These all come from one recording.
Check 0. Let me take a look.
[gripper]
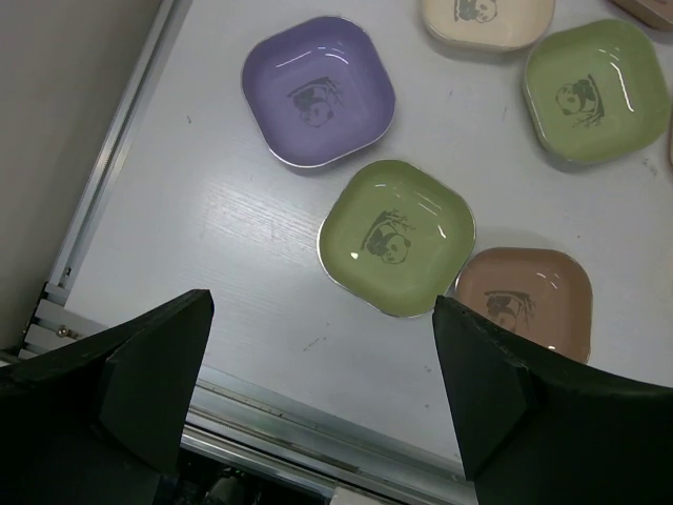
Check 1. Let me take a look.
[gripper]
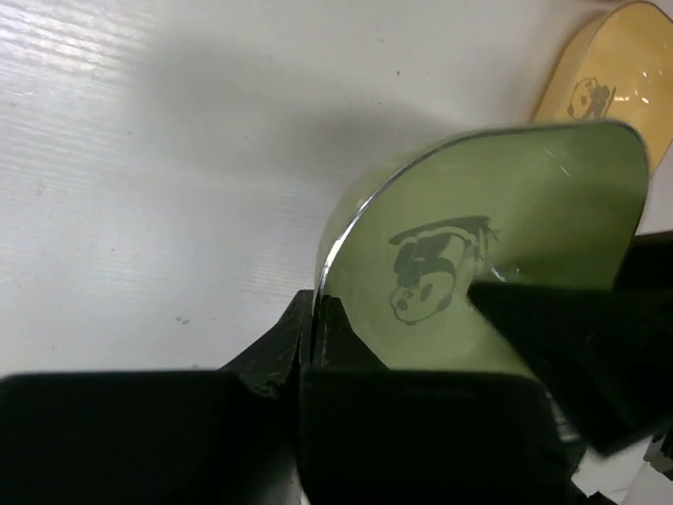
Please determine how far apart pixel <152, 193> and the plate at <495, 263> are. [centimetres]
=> 19.5 centimeters
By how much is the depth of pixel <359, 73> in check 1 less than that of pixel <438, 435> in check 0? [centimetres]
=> 18.0 centimeters
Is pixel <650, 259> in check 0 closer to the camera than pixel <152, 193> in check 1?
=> No
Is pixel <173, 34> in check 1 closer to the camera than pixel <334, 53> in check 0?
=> Yes
